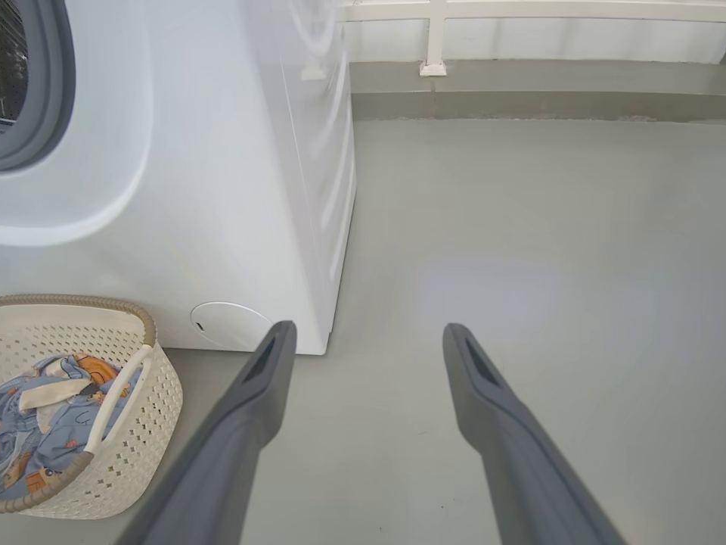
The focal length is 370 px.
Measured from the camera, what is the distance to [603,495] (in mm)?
366

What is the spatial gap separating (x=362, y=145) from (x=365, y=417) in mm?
664

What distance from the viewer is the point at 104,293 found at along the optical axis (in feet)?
1.358

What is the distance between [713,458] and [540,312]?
0.772 ft

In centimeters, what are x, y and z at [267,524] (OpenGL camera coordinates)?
(-9.5, -25.1, -36.7)

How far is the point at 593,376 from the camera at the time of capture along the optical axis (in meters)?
0.456

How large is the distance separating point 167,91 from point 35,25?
94mm

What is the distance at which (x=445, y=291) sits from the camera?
0.565 m

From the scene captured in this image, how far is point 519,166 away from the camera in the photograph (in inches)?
31.34

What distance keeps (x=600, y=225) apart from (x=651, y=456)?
39.2 centimetres

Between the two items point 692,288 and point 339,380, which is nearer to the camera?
point 339,380

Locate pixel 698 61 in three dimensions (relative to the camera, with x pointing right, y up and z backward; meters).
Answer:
(0.905, 0.568, -0.973)

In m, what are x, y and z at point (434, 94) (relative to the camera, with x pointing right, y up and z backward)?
(0.174, 0.435, -0.914)

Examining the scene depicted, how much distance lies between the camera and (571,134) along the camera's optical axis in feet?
2.895

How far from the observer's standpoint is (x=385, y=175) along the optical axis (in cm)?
80.1

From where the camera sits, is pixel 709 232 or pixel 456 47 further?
pixel 456 47

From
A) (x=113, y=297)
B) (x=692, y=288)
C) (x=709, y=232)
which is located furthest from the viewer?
(x=709, y=232)

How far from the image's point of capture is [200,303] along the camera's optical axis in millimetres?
408

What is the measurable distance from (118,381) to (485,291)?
467 millimetres

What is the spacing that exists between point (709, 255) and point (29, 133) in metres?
0.871

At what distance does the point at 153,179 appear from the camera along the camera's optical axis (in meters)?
0.288

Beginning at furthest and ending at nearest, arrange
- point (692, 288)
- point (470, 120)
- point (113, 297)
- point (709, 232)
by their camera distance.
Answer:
point (470, 120)
point (709, 232)
point (692, 288)
point (113, 297)

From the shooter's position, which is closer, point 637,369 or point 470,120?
point 637,369
